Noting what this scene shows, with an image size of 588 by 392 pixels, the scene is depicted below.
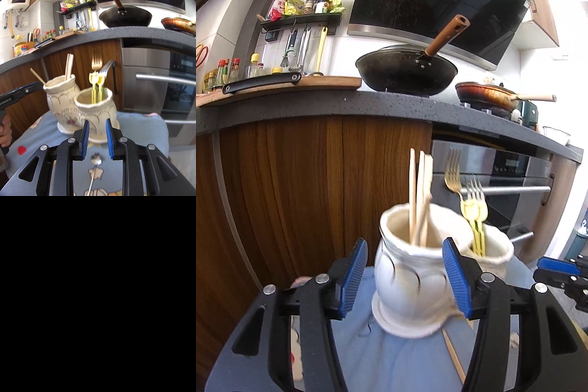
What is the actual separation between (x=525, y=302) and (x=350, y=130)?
35.0 cm

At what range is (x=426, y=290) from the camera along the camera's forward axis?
0.140m

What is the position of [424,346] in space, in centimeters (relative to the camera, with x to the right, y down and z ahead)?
(3.7, 18.7, 17.3)

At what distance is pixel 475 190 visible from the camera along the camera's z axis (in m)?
0.242

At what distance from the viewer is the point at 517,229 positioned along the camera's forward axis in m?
0.632

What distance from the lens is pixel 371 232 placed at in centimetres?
43.2

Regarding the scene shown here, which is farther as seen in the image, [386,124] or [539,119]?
[539,119]

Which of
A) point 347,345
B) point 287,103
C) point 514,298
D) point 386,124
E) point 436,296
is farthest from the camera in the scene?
point 386,124

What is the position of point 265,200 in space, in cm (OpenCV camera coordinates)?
(-26.9, 0.8, 32.8)

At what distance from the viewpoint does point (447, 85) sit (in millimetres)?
565

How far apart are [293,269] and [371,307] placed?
0.301 metres

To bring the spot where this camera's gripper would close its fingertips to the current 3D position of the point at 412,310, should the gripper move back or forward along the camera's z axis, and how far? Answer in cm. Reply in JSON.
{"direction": "forward", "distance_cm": 2.1}

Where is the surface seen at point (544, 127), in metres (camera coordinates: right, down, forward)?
(0.854, -0.396, 0.738)

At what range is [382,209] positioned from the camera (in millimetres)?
416

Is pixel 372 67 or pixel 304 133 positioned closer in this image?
pixel 304 133

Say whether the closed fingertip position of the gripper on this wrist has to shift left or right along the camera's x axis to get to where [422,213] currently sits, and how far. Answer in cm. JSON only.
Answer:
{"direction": "right", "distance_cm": 2.5}

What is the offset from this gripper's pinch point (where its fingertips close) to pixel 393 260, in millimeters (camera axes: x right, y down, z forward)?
(-7, 18, 20)

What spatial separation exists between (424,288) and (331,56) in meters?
0.972

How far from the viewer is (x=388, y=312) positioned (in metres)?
0.186

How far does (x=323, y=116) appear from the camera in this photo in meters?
0.302

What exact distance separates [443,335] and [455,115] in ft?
1.280

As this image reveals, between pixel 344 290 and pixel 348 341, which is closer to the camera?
pixel 344 290

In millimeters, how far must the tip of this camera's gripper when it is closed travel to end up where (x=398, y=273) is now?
33

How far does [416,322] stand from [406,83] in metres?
0.585

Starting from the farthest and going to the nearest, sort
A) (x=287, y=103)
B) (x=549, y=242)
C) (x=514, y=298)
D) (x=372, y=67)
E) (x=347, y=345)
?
(x=549, y=242) > (x=372, y=67) > (x=287, y=103) > (x=347, y=345) > (x=514, y=298)

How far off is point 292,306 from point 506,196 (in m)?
0.631

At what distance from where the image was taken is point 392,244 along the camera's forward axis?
0.463 ft
